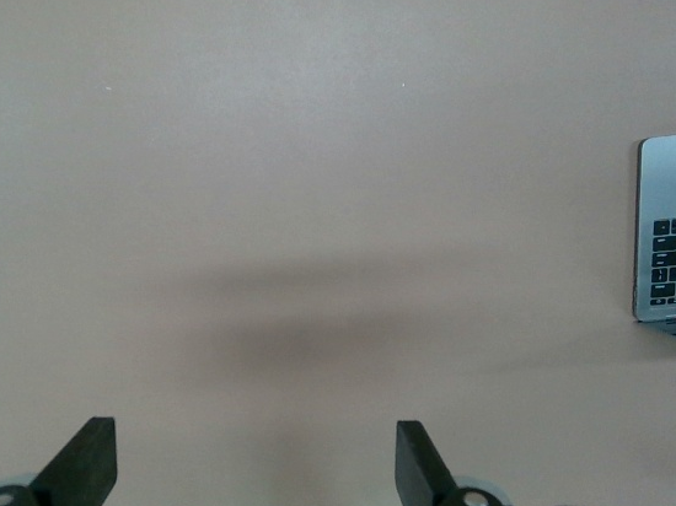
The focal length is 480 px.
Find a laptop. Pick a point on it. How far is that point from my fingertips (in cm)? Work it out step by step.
Where the fingertips would meet: at (257, 429), depth ≈ 16.4 cm
Laptop: at (656, 194), depth ≈ 51.9 cm
Ahead = object depth - fingertip depth = 51.9 - 16.4 = 35.5 cm
Right of the fingertips ≈ 41.7 cm
Down from the fingertips ≈ -12.3 cm
Distance = √(ahead² + right² + down²) = √(35.5² + 41.7² + (-12.3)²) = 56.1 cm
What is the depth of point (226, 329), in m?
0.58
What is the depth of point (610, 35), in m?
0.49
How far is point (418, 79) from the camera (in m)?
0.51
